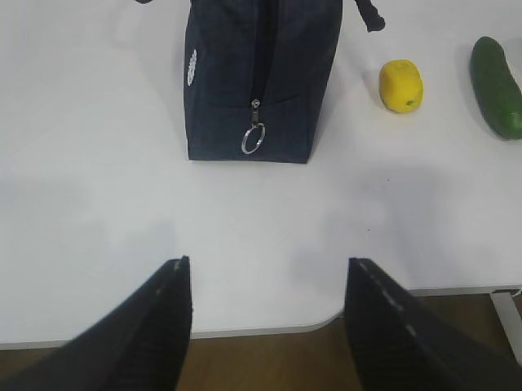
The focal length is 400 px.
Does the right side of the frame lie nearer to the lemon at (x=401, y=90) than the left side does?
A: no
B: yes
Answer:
B
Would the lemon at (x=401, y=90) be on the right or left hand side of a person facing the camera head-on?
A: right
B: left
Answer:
B
